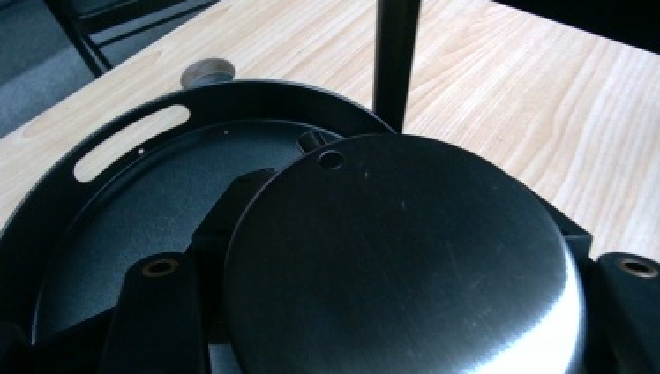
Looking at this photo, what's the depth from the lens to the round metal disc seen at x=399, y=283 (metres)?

Around 0.067 metres

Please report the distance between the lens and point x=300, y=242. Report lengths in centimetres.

Around 7.4 centimetres

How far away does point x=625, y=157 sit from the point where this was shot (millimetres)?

Around 270 millimetres

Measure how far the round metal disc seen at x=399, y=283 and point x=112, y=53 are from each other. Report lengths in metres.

Around 1.418 metres

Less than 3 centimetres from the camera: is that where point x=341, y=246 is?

No

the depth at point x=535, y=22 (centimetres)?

Around 36.4 centimetres

